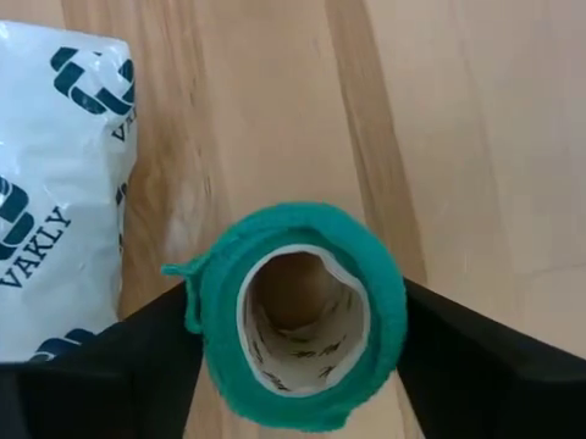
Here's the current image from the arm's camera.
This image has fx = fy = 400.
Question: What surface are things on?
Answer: A light wooden surface

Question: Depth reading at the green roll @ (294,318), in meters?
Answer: Looks like 0.130 m.

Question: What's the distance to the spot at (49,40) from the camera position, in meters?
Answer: About 0.095 m from the camera.

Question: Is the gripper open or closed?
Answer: The gripper is open, with its fingers apart on either side of a roll.

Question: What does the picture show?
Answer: A roll of teal-green material around a hollow white core sits between dark gripper fingers over a wooden surface, with a white packet marked VAKLY at the left.

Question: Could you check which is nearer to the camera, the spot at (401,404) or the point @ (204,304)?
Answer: It's the point @ (204,304).

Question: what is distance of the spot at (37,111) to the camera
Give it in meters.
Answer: I'd estimate 0.093 m.

